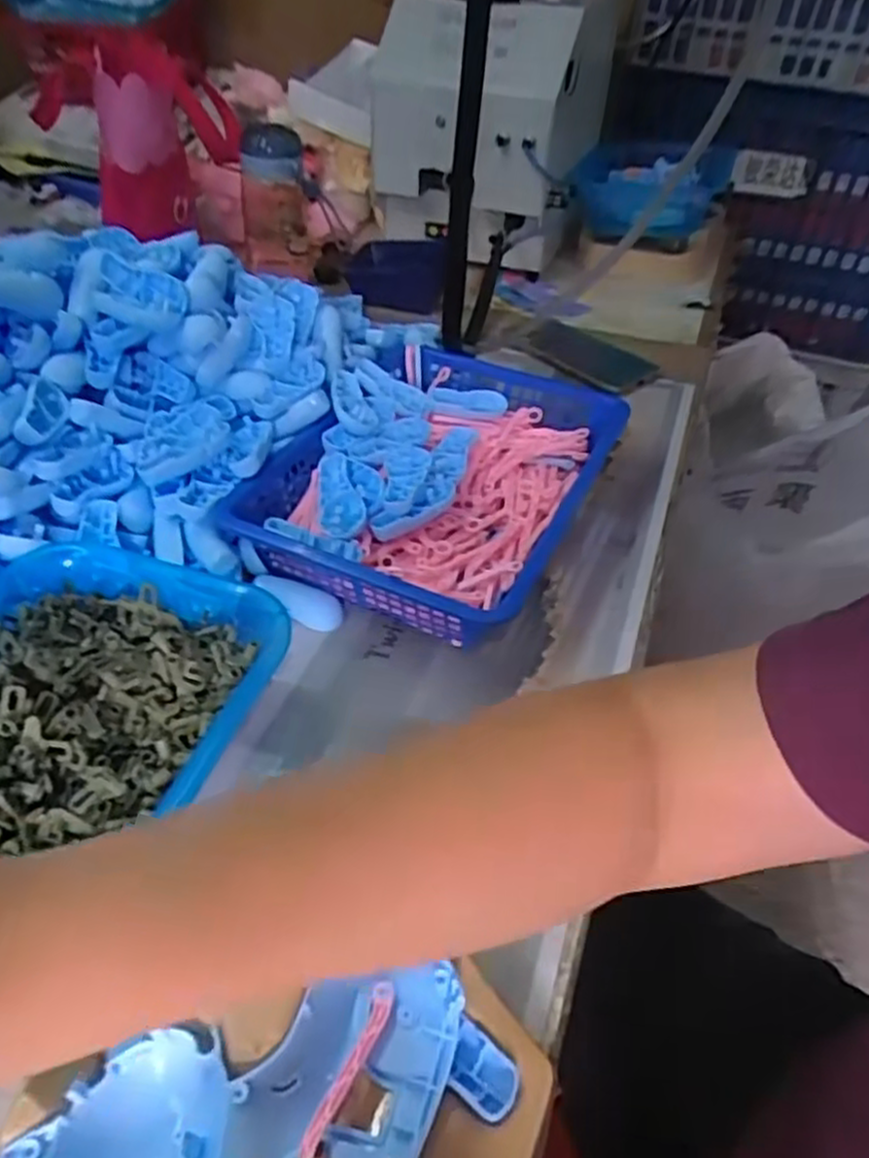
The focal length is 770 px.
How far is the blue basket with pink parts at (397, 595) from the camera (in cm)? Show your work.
Edges: (233, 489), (526, 603)
True span ~ 24.2 cm
Span in pixels = sqrt((526 - 233)**2 + (603 - 489)**2) = 314 px
Depth = focal length * true span / span in pixels = 770 * 24.2 / 314 = 59.3 cm
